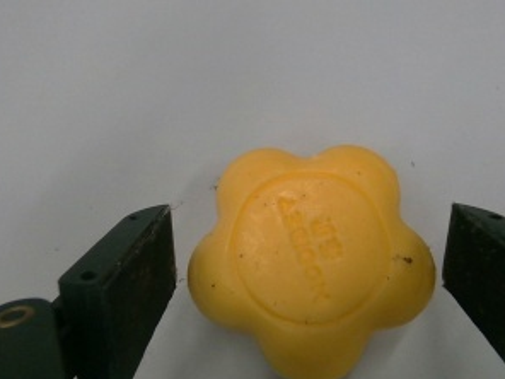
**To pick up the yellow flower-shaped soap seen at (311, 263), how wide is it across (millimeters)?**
approximately 61 mm

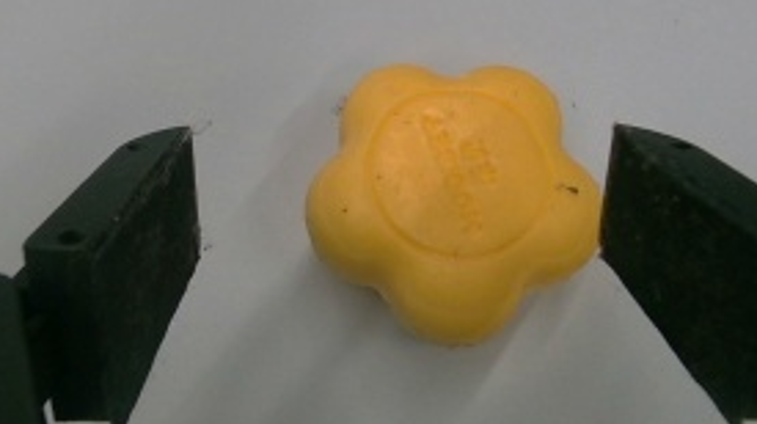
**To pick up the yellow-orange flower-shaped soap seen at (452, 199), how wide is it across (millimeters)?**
approximately 61 mm

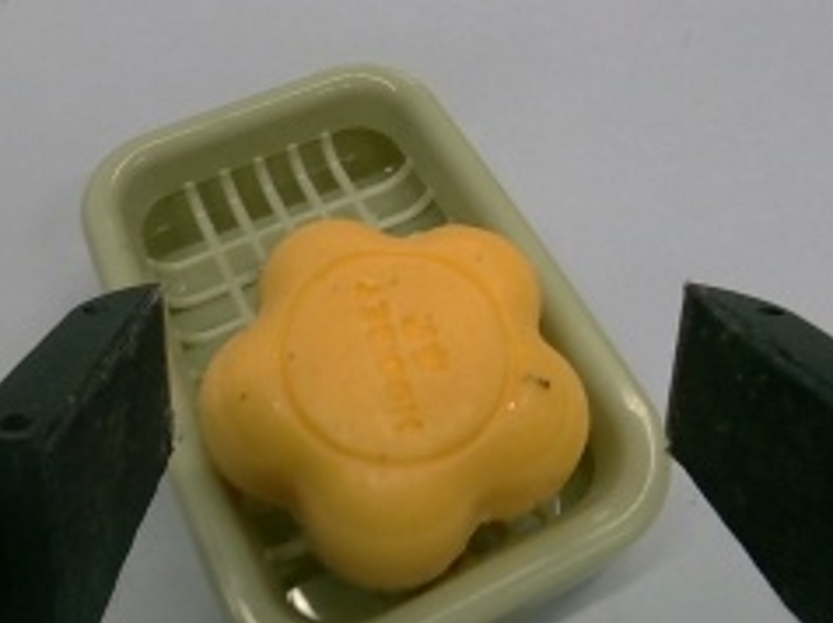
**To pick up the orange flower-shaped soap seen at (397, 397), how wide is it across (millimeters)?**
approximately 59 mm

